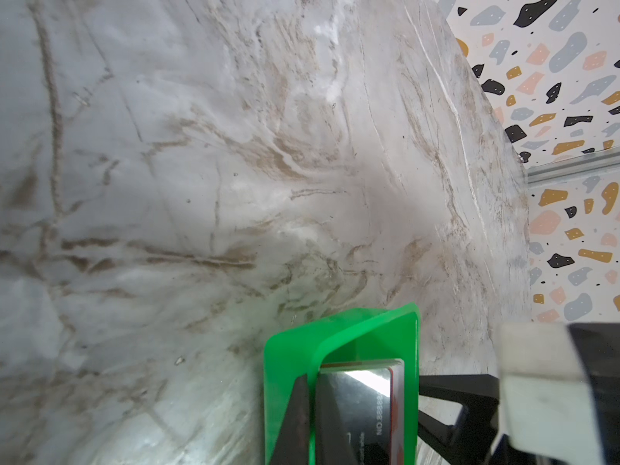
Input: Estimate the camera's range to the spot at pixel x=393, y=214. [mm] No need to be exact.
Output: 240
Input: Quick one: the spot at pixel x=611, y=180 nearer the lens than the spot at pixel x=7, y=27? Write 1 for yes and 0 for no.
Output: 0
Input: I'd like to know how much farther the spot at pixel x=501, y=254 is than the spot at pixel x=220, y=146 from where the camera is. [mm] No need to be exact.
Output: 305
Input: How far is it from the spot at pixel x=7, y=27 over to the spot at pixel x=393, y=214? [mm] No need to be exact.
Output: 238
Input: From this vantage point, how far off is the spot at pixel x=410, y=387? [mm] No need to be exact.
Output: 160
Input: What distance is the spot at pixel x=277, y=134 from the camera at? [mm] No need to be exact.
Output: 164
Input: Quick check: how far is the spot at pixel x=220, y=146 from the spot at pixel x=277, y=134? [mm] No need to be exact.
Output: 39
